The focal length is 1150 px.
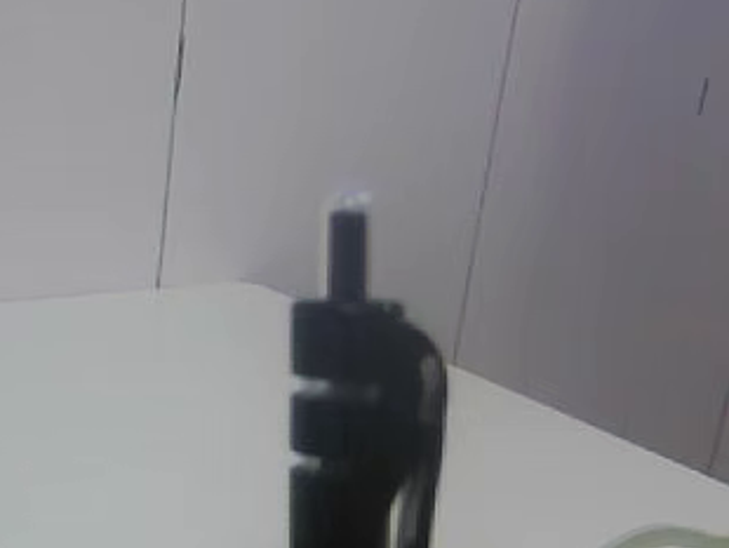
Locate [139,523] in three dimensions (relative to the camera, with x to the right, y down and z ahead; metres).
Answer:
(-0.110, 0.122, 0.556)

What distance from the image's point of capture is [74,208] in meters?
0.899

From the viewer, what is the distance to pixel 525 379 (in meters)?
1.355

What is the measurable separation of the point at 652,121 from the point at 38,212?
77.5 cm

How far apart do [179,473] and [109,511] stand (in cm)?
6.1

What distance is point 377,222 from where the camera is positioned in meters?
1.124

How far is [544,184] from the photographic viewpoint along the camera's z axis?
1.274 metres

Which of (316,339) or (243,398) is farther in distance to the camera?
(243,398)

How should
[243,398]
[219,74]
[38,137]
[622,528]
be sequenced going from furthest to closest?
[219,74] > [38,137] > [243,398] > [622,528]

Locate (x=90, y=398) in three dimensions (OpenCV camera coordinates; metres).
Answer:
(-0.169, 0.077, 0.706)

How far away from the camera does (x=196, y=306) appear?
93.4 centimetres

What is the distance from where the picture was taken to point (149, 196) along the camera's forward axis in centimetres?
94.2

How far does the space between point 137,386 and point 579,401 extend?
32.19 inches

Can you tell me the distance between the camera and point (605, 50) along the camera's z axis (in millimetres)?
1278

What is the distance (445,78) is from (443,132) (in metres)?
0.053

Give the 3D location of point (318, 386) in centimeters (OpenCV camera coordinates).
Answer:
(-0.5, 1.1, 11.3)

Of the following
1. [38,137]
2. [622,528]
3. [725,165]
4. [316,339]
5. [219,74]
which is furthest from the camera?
[725,165]

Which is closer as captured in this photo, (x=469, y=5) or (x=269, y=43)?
(x=269, y=43)

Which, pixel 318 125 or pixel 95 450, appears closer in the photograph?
pixel 95 450

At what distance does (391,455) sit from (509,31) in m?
1.097

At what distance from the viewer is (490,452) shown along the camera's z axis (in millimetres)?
714

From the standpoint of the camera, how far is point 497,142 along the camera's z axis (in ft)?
3.951

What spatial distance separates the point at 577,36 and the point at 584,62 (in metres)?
0.033
